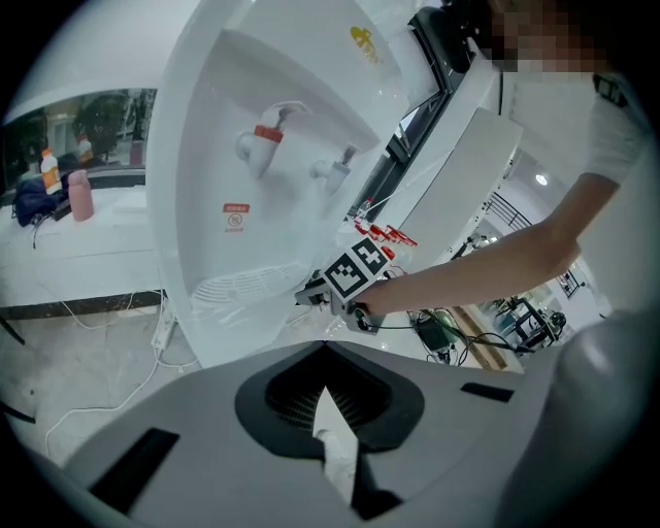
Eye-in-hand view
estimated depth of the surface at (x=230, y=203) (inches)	6.5
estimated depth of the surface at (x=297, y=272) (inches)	12.9
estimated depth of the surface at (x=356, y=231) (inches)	29.4
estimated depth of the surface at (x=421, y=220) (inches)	44.5
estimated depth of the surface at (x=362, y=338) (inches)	33.2
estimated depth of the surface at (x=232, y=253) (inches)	8.4
